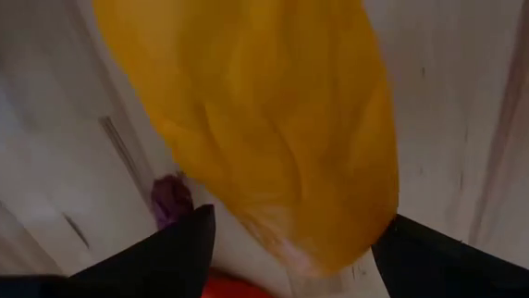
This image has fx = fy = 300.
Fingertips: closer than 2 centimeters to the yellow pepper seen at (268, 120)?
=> Nope
